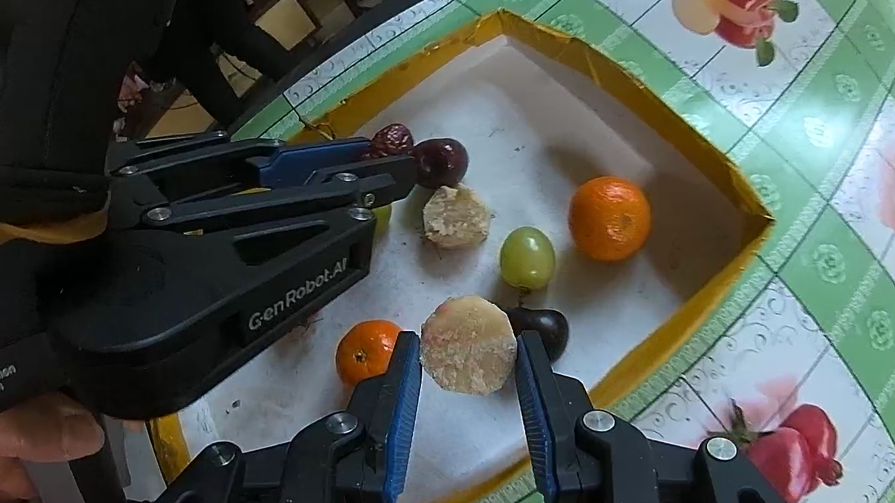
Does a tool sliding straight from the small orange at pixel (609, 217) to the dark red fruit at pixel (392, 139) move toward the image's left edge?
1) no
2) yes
2

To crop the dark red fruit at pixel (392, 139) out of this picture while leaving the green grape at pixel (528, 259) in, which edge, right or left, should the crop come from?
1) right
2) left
2

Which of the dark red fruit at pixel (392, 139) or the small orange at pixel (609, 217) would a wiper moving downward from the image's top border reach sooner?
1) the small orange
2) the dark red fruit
2

